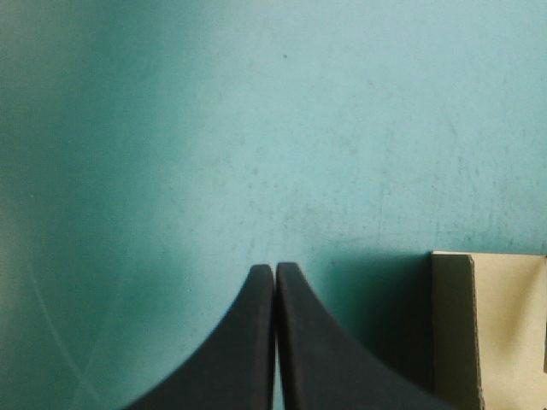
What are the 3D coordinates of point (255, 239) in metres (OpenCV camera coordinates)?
(-0.009, 0.035, 0.263)

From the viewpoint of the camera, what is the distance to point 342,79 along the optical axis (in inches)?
11.97

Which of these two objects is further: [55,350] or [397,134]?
[397,134]

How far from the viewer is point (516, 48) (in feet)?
1.201

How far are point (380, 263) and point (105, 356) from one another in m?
0.177

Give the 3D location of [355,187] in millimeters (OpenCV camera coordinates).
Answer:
(59, 2, 292)

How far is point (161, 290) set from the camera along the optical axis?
0.240m

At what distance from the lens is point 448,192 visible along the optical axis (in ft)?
1.039

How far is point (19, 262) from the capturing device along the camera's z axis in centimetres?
22.0

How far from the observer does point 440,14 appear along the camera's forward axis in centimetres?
34.5

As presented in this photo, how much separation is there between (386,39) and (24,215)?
0.888 ft

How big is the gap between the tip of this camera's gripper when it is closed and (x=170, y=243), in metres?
0.139

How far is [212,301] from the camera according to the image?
0.248m

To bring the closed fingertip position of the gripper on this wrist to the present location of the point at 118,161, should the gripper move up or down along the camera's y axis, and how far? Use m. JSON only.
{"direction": "up", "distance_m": 0.045}

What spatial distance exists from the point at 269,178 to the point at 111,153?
0.096 metres

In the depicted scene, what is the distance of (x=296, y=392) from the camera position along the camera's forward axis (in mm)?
66

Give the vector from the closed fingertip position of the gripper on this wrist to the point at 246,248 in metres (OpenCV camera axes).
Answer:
(-0.016, 0.009, 0.140)

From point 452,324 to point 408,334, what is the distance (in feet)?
0.096

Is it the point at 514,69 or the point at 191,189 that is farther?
the point at 514,69

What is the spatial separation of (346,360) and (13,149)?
0.730 feet

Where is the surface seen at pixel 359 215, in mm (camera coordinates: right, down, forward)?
(61, 22, 289)

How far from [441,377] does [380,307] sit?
58 mm

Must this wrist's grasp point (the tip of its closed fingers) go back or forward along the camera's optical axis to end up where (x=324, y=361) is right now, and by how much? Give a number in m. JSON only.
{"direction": "back", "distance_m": 0.049}

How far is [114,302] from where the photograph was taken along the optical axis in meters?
0.231

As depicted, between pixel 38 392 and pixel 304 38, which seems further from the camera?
pixel 304 38
